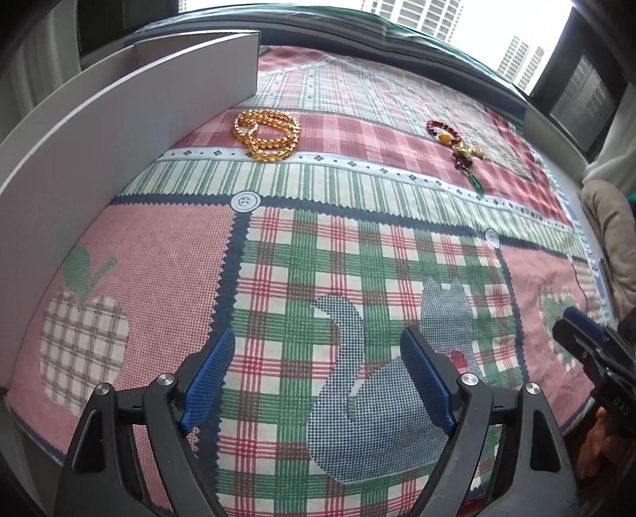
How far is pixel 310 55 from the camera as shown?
0.38m

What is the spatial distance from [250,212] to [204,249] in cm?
4.4

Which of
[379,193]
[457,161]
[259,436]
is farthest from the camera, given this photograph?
[457,161]

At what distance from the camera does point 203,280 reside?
0.14m

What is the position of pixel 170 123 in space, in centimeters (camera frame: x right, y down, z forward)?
(-14.4, -13.9, 18.2)

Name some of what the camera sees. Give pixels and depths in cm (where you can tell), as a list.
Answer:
- beige cushion [608, 223]
- patchwork cloth [358, 259]: 17.2 cm
- long grey box [119, 119]
- dark red bead bracelet [457, 143]

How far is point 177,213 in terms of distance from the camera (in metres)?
0.17

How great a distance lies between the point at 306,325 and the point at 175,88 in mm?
240

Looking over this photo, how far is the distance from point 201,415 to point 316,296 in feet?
0.33

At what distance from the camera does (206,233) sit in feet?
0.53

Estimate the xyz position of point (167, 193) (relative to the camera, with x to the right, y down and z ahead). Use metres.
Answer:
(-0.125, -0.059, 0.174)

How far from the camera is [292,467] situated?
0.321ft

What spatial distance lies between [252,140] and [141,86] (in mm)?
124

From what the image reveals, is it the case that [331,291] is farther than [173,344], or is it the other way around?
[331,291]

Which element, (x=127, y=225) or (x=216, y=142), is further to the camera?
(x=216, y=142)

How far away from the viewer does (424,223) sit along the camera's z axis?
0.20 meters

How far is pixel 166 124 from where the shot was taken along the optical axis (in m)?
0.18

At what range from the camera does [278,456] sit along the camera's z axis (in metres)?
0.10
